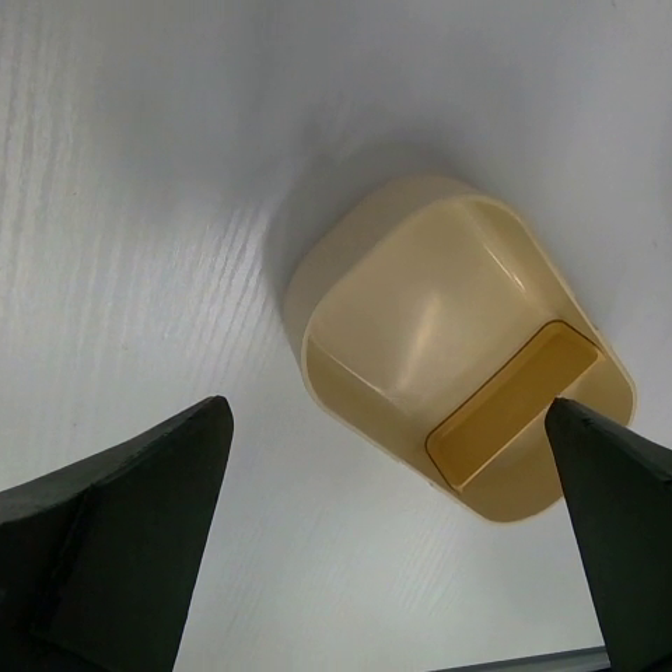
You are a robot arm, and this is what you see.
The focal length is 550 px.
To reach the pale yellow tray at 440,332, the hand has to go right.
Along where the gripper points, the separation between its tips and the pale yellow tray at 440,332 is 8.8 centimetres.
